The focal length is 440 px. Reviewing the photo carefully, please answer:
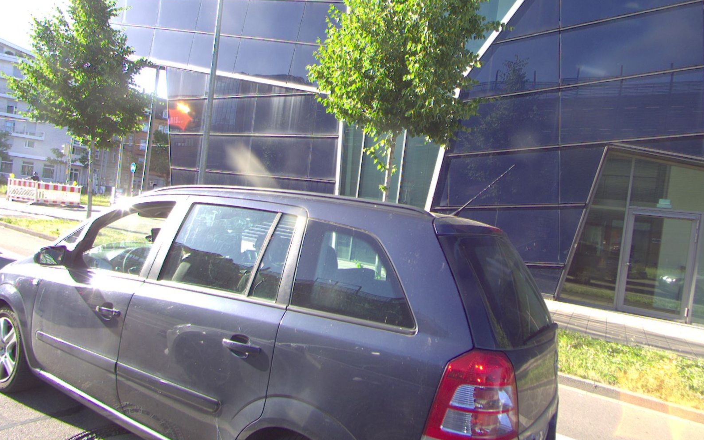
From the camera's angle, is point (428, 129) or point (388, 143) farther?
point (388, 143)

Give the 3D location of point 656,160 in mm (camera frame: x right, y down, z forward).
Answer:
(6720, -1277, 9701)

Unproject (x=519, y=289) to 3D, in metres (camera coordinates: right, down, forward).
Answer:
(0.72, 0.29, 1.90)

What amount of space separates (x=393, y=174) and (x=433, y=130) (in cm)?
104

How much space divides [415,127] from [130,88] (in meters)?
9.20

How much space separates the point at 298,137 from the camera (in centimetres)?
1434

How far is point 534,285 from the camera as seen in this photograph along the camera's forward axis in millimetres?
2234

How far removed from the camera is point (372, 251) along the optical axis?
180 centimetres

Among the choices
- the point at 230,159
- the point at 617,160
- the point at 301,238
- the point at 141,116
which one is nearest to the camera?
the point at 301,238

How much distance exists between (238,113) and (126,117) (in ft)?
14.8

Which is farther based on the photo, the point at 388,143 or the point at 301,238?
the point at 388,143

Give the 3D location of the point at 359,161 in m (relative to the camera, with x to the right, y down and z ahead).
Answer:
(0.23, -1.68, 12.93)

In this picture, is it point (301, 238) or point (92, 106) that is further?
point (92, 106)

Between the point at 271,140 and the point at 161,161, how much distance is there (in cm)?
6597

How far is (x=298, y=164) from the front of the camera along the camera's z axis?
47.1ft

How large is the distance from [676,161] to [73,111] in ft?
48.0

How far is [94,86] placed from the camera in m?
11.4

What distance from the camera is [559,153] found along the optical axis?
10.3 m

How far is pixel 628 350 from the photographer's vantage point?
6.49 meters

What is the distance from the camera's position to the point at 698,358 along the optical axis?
6.58 metres

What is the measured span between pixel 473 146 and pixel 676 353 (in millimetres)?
6265

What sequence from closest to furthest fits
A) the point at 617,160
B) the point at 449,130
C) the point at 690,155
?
the point at 449,130
the point at 690,155
the point at 617,160

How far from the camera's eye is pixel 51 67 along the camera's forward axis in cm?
1140
